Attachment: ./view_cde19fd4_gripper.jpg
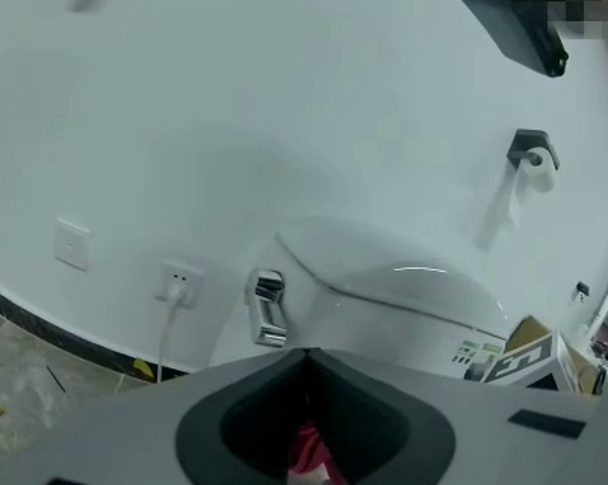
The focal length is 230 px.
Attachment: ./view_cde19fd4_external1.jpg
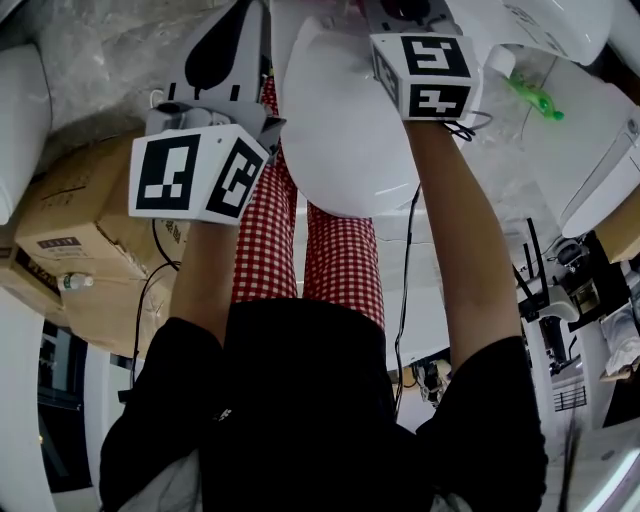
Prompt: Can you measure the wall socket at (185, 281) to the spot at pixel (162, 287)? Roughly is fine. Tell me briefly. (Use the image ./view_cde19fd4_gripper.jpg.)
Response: Just about 6 centimeters.

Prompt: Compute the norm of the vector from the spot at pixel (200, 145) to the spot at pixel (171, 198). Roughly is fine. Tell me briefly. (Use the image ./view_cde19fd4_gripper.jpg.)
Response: It's about 11 centimeters.

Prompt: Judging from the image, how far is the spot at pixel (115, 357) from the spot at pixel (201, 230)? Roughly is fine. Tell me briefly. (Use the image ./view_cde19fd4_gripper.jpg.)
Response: roughly 45 centimeters

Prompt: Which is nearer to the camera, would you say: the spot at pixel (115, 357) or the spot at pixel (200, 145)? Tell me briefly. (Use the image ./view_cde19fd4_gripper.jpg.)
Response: It's the spot at pixel (200, 145).

